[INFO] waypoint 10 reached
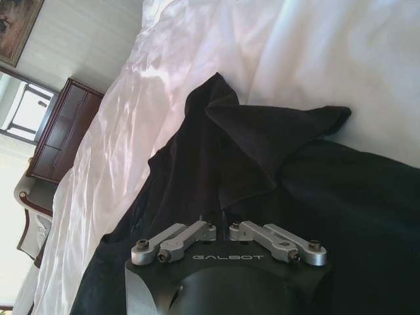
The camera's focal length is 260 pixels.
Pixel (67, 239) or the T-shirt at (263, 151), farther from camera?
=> pixel (67, 239)
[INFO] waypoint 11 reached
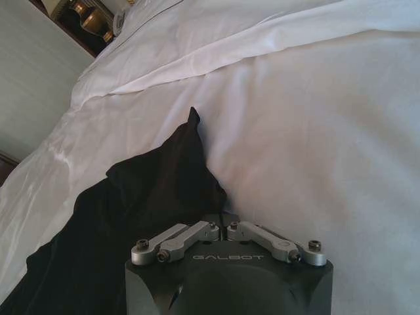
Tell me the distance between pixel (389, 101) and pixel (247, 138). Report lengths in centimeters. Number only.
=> 12
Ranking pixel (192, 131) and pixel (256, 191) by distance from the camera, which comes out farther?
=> pixel (192, 131)
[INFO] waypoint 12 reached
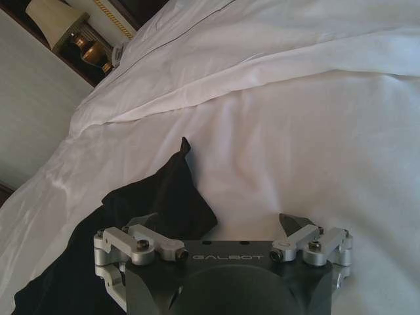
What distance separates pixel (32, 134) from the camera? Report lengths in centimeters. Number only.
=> 298
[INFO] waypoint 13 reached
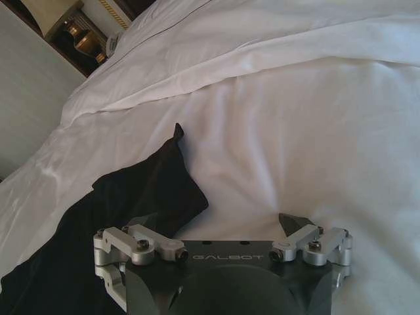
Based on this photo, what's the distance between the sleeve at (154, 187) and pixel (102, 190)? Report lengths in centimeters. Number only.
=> 12
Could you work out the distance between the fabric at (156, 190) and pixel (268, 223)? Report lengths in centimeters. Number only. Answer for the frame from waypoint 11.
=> 14
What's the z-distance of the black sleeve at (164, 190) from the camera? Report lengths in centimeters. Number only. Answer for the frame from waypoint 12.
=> 31
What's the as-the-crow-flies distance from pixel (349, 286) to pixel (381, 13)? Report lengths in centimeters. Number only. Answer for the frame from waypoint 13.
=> 22
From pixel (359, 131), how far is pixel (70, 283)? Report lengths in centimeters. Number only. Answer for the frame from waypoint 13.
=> 34
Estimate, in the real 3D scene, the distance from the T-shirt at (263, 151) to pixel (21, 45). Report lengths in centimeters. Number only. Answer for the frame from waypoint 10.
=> 344
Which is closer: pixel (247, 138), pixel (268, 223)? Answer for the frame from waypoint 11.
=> pixel (268, 223)
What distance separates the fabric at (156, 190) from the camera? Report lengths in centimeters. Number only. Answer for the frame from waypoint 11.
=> 29
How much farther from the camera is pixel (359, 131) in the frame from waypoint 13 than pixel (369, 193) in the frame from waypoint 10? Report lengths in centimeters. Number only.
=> 4
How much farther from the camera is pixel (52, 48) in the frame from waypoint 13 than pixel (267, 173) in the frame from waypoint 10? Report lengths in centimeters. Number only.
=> 286
